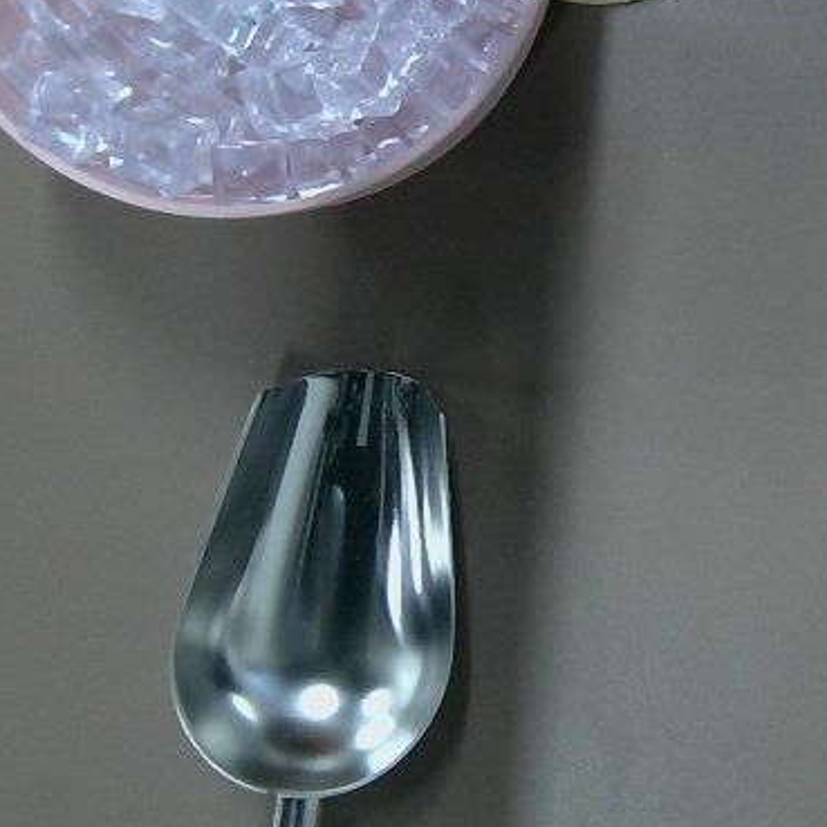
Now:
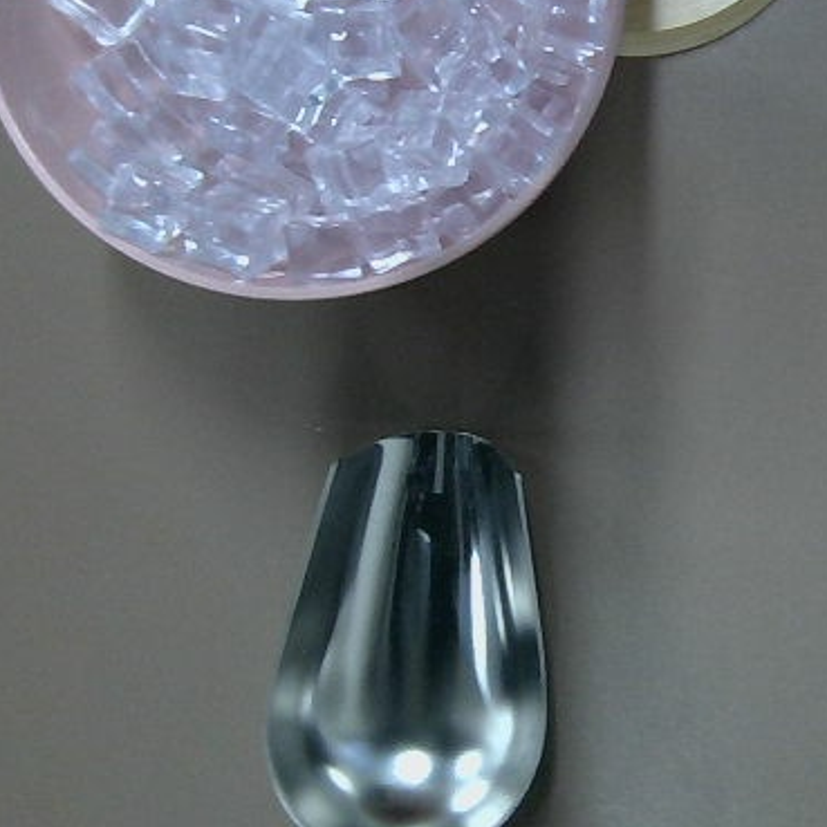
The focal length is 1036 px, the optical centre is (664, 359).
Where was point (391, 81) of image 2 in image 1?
[334, 11]
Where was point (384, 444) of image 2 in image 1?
[310, 380]
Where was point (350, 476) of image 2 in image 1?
[274, 409]
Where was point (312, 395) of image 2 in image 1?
[246, 327]
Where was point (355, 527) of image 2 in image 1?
[278, 460]
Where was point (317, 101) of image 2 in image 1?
[251, 23]
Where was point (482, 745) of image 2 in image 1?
[393, 684]
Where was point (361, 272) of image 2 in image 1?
[288, 197]
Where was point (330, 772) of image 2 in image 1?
[235, 700]
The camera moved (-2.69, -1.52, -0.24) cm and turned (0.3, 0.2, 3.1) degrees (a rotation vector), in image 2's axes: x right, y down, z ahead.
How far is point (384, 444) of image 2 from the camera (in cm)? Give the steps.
Match in image 1: (310, 380)
Lens distortion: small
Without the rotation = (310, 380) rotated by (-0.3, -0.2, -3.1) degrees = (308, 405)
Disparity in x = 308 - 384 = -76 px
Pixels from centre = 308 - 664 = -356 px
Depth = (focal length * move right - pixels from centre * move ahead) / disparity = (1036 * (-2.69) - (-356) * (-0.24)) / (-76) = (-2786.84 - 85.44) / (-76) = -2872.28 / (-76) = 37.8 cm
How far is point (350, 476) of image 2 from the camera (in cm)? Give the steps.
Match in image 1: (274, 409)
Lens distortion: small
Without the rotation = (274, 409) rotated by (-0.3, -0.2, -3.1) degrees = (273, 436)
Disparity in x = 273 - 350 = -77 px
Pixels from centre = 273 - 664 = -391 px
Depth = (focal length * move right - pixels from centre * move ahead) / disparity = (1036 * (-2.69) - (-391) * (-0.24)) / (-77) = (-2786.84 - 93.84) / (-77) = -2880.68 / (-77) = 37.4 cm
